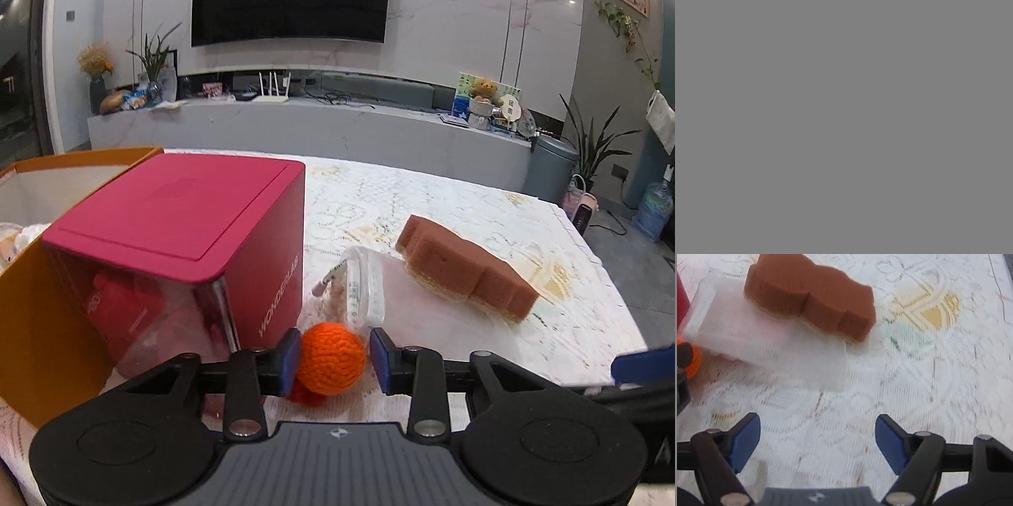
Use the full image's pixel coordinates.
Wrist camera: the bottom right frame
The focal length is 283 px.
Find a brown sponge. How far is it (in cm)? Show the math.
Pixel: (810, 297)
Edge pixels: (749, 269), (875, 315)
Size in pixels = sqrt((875 - 749)^2 + (315 - 269)^2) = 134 px
Actual size ≈ 11.7 cm
Distance from the camera = focal length * actual size / size in pixels = 283 * 11.7 / 134 = 24.7 cm
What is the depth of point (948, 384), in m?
0.245
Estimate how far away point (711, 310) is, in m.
0.216
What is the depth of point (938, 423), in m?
0.224
